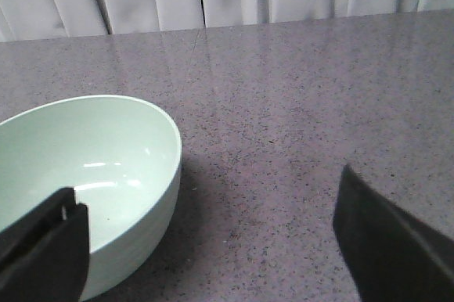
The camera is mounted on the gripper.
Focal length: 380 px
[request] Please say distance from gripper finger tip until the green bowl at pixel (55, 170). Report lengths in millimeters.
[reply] 313 mm
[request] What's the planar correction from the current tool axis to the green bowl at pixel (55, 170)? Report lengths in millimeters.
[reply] left: 151 mm / down: 127 mm
